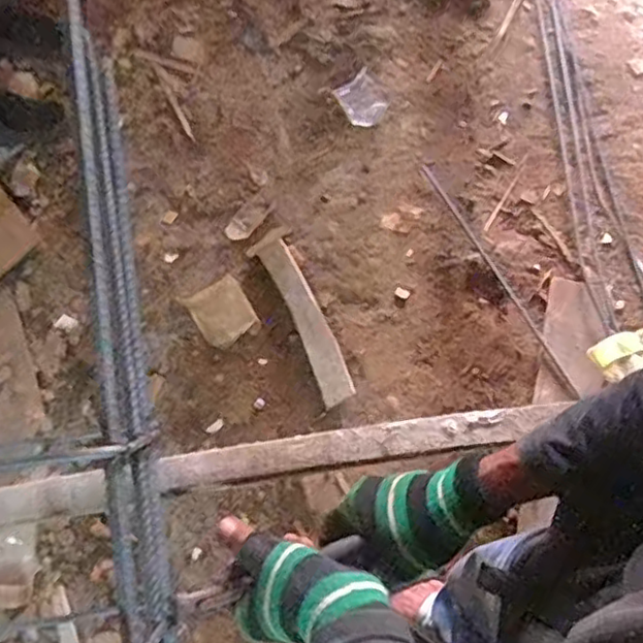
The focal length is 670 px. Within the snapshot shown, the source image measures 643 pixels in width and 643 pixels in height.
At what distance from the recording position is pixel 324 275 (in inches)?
55.98

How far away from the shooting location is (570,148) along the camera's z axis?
4.776ft

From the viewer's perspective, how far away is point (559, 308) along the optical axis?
53.70 inches

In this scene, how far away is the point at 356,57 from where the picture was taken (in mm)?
1535

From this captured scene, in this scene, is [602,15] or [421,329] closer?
[421,329]

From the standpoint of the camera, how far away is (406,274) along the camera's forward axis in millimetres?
1417

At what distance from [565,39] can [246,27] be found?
0.747m

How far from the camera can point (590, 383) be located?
51.93 inches

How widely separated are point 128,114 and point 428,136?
2.209ft

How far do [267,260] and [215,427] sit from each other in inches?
14.48

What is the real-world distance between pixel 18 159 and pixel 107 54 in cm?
31.6

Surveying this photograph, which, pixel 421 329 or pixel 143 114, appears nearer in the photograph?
pixel 421 329

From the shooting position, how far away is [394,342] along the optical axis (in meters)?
1.366

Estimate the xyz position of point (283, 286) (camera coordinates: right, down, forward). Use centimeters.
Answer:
(-8.0, -7.4, 141.5)

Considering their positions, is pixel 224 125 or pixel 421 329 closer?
pixel 421 329

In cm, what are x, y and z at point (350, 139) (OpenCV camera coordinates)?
(6.5, -40.7, 150.8)

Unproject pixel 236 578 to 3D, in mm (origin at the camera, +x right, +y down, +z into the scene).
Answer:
(-65, 198, 510)

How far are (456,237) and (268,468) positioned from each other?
0.950 meters

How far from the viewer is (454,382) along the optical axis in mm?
1330

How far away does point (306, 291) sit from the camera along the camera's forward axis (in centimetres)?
140.8

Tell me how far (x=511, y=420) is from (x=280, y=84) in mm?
1174
